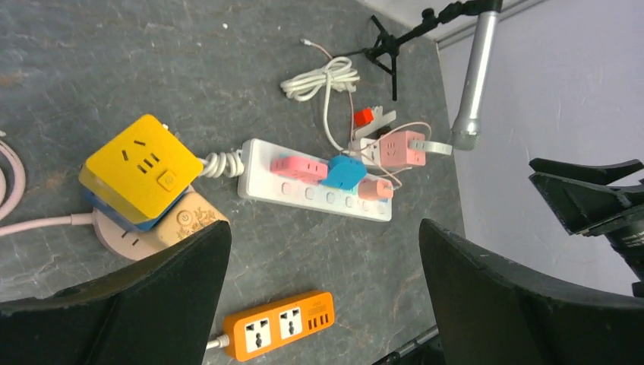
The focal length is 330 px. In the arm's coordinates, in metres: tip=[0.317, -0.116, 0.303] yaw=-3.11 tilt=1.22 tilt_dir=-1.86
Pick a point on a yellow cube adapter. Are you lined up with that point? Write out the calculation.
Yellow cube adapter: at (143, 167)
Going straight down, the gripper lands at: (152, 244)
Gap right in the image ≈ -0.045 m
Gap up in the image ≈ 0.049 m
Image right, in the arm's axes = (cos(yaw), sin(yaw)) = (cos(-3.11), sin(-3.11)) = (-1.000, -0.032)
Image up, in the arm's axes = (-sin(yaw), cos(yaw)) = (0.032, -1.000)
Move = gap right × image right + gap up × image up = -0.045 × (-1.000, -0.032) + 0.049 × (0.032, -1.000) = (0.047, -0.048) m
Goal = tip + move = (0.317, -0.116) + (0.047, -0.048) = (0.364, -0.164) m
Length of the move = √(0.047² + (-0.048)²) = 0.067 m
Lined up (within 0.02 m)? 0.067 ≥ 0.02, so no
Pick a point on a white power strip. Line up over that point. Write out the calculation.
White power strip: at (264, 186)
Going straight down, the gripper lands at: (152, 244)
Gap right in the image ≈ 0.123 m
Gap up in the image ≈ 0.077 m
Image right, in the arm's axes = (cos(yaw), sin(yaw)) = (cos(-3.11), sin(-3.11)) = (-1.000, -0.032)
Image up, in the arm's axes = (-sin(yaw), cos(yaw)) = (0.032, -1.000)
Move = gap right × image right + gap up × image up = 0.123 × (-1.000, -0.032) + 0.077 × (0.032, -1.000) = (-0.121, -0.081) m
Goal = tip + move = (0.317, -0.116) + (-0.121, -0.081) = (0.196, -0.197) m
Length of the move = √((-0.121)² + (-0.081)²) = 0.146 m
Already lined up (within 0.02 m)? 0.146 ≥ 0.02, so no
